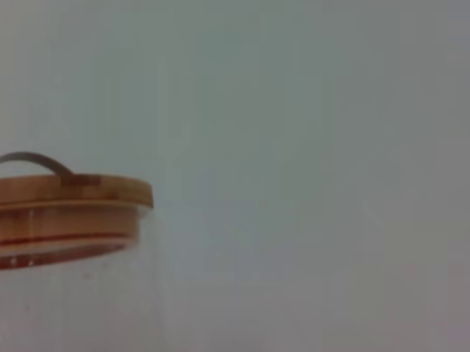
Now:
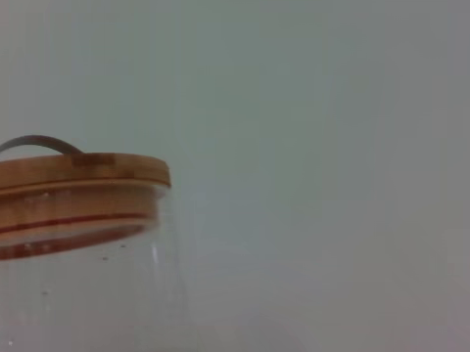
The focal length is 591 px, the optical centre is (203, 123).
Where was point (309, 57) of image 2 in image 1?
[291, 88]
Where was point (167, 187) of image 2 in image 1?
[150, 207]
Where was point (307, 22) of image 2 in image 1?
[291, 55]
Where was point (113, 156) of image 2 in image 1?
[99, 178]
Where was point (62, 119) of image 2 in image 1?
[51, 137]
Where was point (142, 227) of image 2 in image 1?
[123, 245]
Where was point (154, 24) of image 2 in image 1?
[144, 50]
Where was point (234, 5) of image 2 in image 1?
[222, 35]
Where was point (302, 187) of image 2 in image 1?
[278, 212]
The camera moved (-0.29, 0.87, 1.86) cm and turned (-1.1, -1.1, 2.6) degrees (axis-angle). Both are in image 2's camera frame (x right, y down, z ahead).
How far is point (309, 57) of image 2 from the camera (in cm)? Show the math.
Same point in image 1: (291, 88)
Lens distortion: small
Without the rotation = (291, 88) rotated by (1.1, 1.1, -2.6) degrees = (301, 72)
Disparity in y = 72 - 57 = 15 px
Pixels from centre = 72 - 123 = -51 px
Depth = (focal length * move down - pixels from centre * move ahead) / disparity = (591 * 0.87 - (-51) * 1.86) / 15 = (514.17 - (-94.86)) / 15 = 609.03 / 15 = 40.6 cm
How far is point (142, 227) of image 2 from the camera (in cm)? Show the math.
Same point in image 1: (123, 245)
Lens distortion: small
Without the rotation = (123, 245) rotated by (1.1, 1.1, -2.6) degrees = (140, 236)
Disparity in y = 236 - 227 = 9 px, too small to triangulate
Estimated depth ~ 34.2 cm
